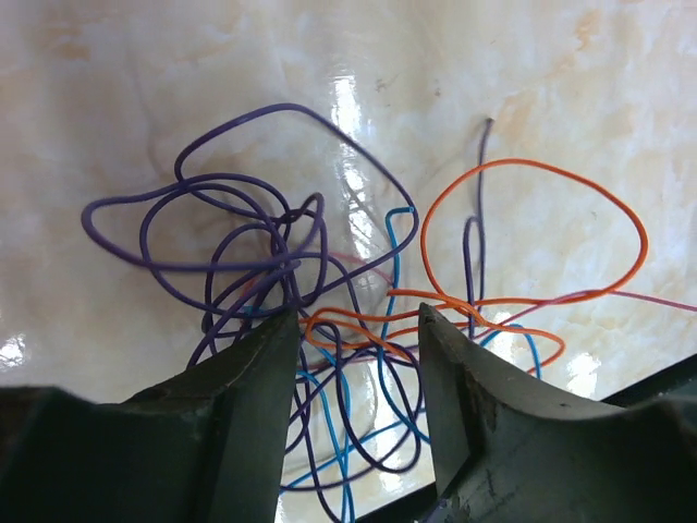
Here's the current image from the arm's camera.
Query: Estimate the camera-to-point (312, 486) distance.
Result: 0.192 m
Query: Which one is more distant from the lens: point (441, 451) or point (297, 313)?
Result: point (297, 313)
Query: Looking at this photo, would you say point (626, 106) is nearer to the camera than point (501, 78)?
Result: no
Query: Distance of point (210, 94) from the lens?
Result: 0.126 m
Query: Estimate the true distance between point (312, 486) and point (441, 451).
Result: 0.110 m
